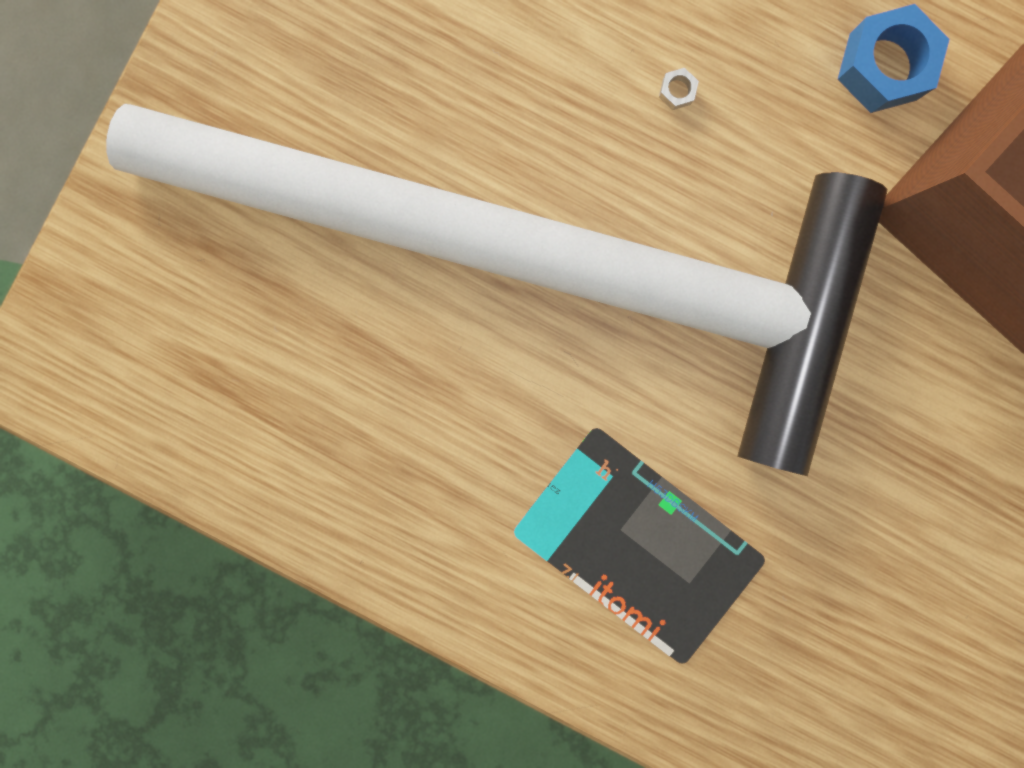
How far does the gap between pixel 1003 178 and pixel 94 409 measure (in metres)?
0.365

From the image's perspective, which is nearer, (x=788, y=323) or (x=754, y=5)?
(x=788, y=323)

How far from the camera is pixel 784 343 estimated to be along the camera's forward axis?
334mm

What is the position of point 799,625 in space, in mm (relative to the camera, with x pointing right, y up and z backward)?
(113, -95, -358)

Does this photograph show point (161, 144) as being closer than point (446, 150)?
Yes

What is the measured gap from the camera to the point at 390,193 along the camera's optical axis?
33.0cm

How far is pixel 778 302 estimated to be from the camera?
33.1 cm

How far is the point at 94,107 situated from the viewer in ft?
2.658

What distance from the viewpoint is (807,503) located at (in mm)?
357

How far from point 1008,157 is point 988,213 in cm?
8.2

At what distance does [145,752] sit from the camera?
1092 mm

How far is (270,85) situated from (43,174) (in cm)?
53.9

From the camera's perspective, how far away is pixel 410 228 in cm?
33.1

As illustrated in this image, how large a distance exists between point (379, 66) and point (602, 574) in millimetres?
217

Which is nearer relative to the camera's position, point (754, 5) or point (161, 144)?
point (161, 144)

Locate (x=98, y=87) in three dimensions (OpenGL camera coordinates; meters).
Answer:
(-0.364, 0.261, -0.801)

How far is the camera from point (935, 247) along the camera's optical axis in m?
0.336
